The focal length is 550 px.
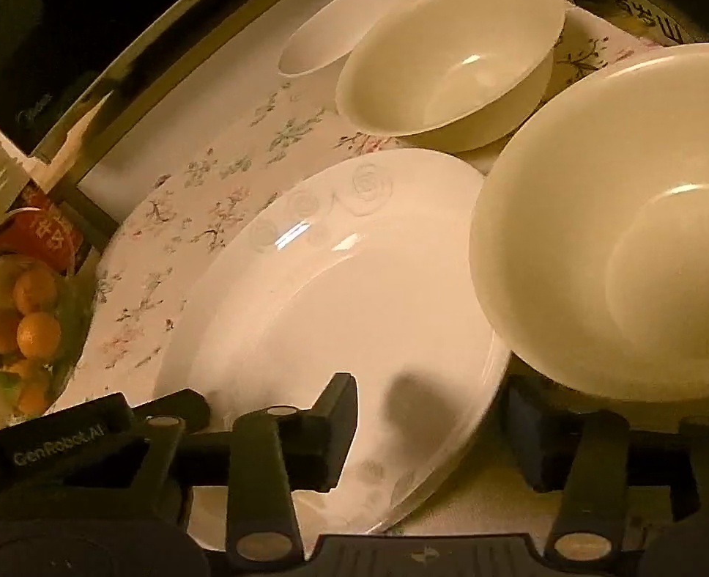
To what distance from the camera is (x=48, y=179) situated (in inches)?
19.03

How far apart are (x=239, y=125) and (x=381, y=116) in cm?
21.4

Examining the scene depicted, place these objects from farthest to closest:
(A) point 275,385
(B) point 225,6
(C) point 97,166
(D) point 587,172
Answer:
(C) point 97,166
(B) point 225,6
(A) point 275,385
(D) point 587,172

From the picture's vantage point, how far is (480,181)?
0.172 meters

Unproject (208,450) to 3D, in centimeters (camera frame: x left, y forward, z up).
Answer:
(2.5, 8.6, -2.7)

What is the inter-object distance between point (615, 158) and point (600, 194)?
0.044ft

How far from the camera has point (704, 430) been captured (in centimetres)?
7.5

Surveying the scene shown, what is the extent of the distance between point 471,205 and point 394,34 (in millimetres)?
142

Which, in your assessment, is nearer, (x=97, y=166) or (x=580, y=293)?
(x=580, y=293)

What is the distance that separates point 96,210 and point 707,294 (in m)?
0.512

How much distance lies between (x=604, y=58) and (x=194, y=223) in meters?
0.292

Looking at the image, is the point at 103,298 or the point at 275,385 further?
the point at 103,298

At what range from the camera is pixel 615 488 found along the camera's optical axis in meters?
0.065

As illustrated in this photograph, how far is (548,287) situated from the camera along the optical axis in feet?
0.495

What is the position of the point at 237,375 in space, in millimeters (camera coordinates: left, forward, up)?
(46, 207, -34)

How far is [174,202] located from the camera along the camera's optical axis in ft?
1.409

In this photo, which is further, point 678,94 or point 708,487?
point 678,94

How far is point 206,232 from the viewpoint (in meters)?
0.363

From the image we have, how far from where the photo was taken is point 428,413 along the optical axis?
0.496ft

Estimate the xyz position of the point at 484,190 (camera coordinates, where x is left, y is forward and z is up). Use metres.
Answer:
(-0.039, 0.160, 0.030)

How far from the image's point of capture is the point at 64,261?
44.4 cm

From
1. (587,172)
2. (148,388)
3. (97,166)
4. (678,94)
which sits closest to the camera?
(678,94)

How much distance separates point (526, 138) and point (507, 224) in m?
0.030
